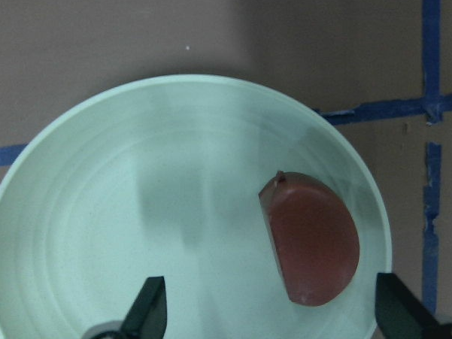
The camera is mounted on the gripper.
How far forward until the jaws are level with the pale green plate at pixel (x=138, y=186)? 1.0 inches
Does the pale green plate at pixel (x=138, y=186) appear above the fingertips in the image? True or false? true
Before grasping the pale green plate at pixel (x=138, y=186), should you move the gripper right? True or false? false
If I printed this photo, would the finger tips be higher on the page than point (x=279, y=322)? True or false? true
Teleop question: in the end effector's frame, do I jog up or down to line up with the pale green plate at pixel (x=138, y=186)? up
